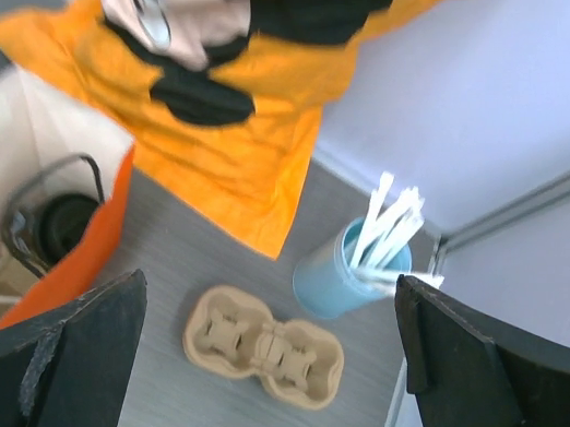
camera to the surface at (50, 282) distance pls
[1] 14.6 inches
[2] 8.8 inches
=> 1
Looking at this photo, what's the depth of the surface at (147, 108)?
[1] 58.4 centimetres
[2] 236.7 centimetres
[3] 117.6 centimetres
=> 1
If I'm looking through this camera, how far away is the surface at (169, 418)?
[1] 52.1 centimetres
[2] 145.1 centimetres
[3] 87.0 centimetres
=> 1
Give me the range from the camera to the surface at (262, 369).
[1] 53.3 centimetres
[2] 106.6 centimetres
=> 1
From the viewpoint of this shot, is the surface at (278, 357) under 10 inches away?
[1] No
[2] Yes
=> 1
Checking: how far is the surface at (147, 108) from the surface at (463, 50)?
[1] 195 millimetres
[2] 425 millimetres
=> 2
